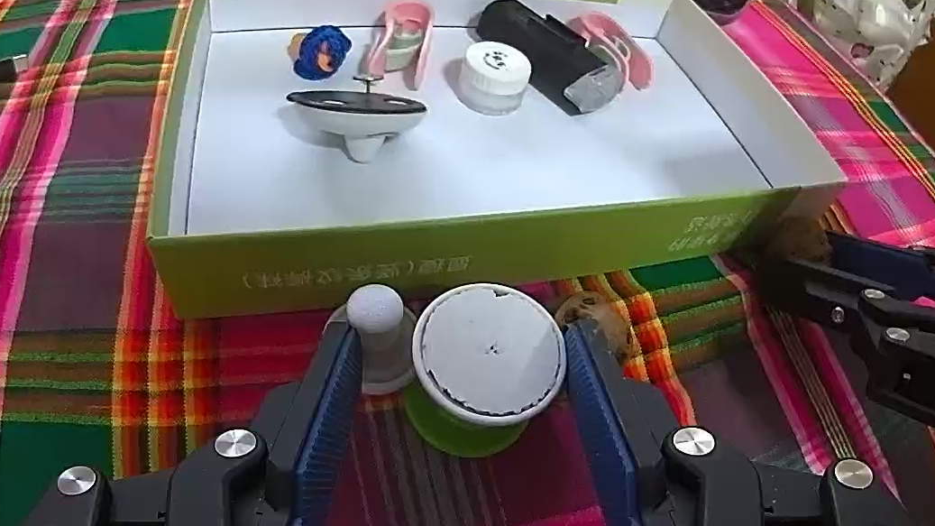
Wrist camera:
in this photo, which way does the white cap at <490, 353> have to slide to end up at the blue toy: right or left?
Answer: left
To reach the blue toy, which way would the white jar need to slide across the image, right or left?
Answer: left
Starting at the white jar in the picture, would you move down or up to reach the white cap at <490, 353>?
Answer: down
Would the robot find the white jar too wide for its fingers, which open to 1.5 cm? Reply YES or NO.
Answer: YES
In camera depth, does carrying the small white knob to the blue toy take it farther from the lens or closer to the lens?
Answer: farther
